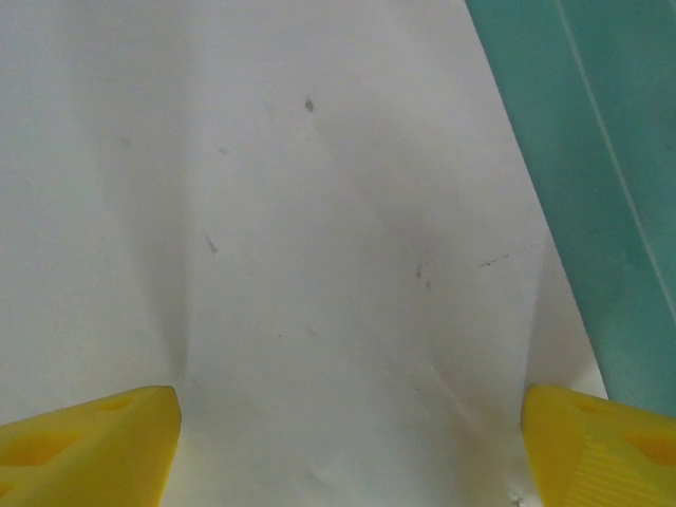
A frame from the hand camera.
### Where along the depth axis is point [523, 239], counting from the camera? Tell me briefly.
Somewhere near 89mm.

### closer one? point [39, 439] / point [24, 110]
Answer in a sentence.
Point [39, 439] is in front.

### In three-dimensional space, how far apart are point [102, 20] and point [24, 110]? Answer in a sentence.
My estimate is 27mm.

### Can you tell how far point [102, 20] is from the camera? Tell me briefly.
Looks like 90mm.

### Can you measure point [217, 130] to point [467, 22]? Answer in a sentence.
I'd say 57mm.

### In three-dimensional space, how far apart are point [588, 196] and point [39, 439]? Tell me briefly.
About 114mm apart.

